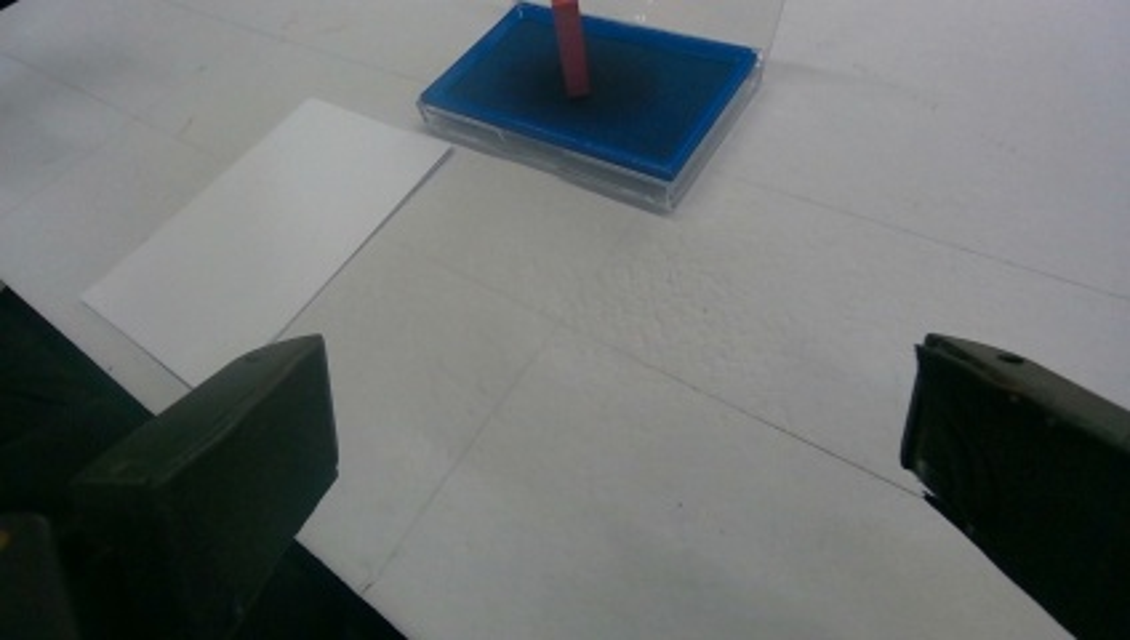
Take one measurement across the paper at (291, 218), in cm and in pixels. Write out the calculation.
Real span ≈ 14.7 cm
Opposite edges: (144, 346), (397, 128)
Apparent span = √((397 − 144)² + (346 − 128)²) = 334 px
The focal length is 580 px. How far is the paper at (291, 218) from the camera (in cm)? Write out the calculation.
Depth = focal length × real span ÷ apparent span = 580 × 14.7 ÷ 334 = 25.5 cm
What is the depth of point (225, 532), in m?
0.065
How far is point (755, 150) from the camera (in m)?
0.241
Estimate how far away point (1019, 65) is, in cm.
24.4
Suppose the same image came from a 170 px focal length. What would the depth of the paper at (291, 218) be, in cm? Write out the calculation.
Depth = focal length × real span ÷ apparent span = 170 × 14.7 ÷ 334 = 7.5 cm
